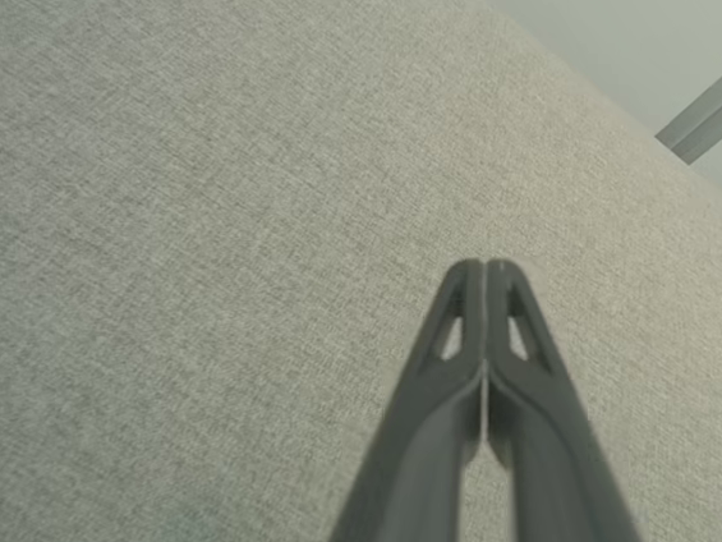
Question: please estimate depth for pixel (x=506, y=247)
Answer: 10 inches

Question: please estimate depth for pixel (x=340, y=362)
Answer: 8 inches

Question: please estimate depth for pixel (x=272, y=437)
Answer: 7 inches

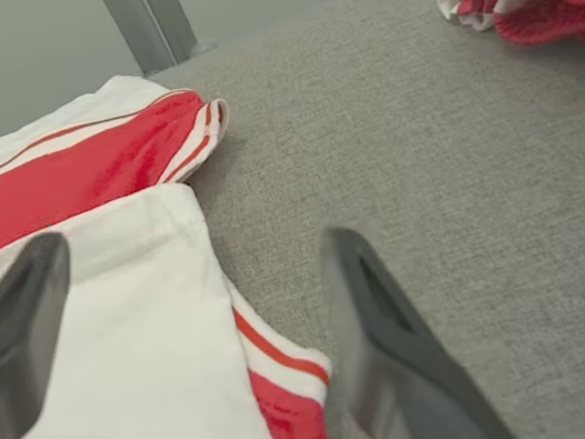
Question: please estimate depth for pixel (x=479, y=57)
Answer: 11 inches

Question: please estimate depth for pixel (x=9, y=96)
Answer: 27 inches

Question: please estimate depth for pixel (x=1, y=14)
Answer: 25 inches

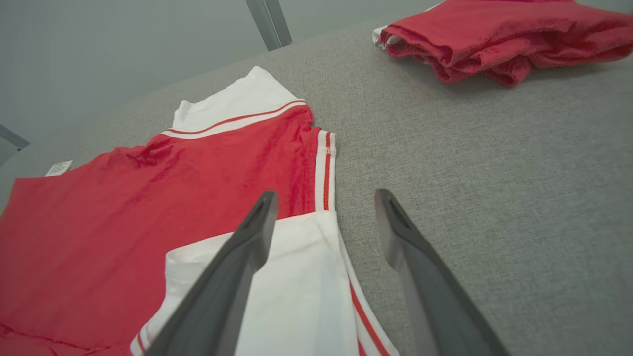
Question: please estimate depth for pixel (x=351, y=181)
Answer: 7 inches

Question: please estimate depth for pixel (x=326, y=236)
Answer: 6 inches

Question: please estimate depth for pixel (x=250, y=184)
Answer: 8 inches

